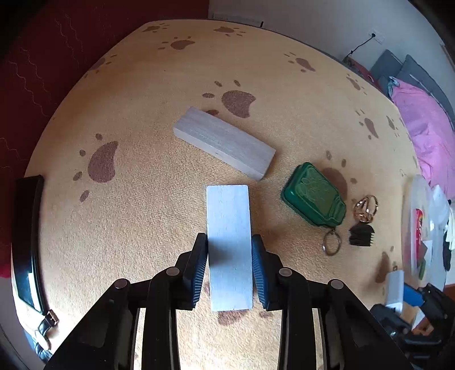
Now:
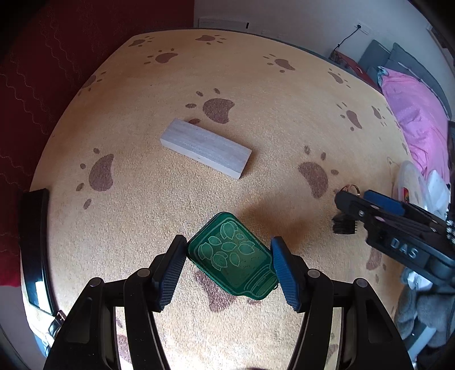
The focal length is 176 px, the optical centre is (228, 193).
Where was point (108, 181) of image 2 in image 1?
[109, 172]
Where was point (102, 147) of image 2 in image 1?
[106, 133]
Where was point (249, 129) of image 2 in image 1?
[271, 127]
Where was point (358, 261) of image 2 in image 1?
[369, 273]
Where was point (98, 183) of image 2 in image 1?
[98, 173]
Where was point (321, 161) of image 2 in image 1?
[341, 168]
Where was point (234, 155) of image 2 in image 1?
[256, 153]
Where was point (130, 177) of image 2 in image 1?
[135, 169]
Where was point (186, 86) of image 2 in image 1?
[203, 75]
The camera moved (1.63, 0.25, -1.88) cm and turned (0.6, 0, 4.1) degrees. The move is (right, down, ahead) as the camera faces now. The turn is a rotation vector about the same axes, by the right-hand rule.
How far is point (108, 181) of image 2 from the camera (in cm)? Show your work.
Same point in image 1: (109, 172)
Lens distortion: too large to triangulate
Depth by eye ≈ 15.5 cm
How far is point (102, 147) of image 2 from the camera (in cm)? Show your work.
Same point in image 1: (106, 133)
Lens distortion: too large to triangulate
Depth by eye ≈ 16.6 cm
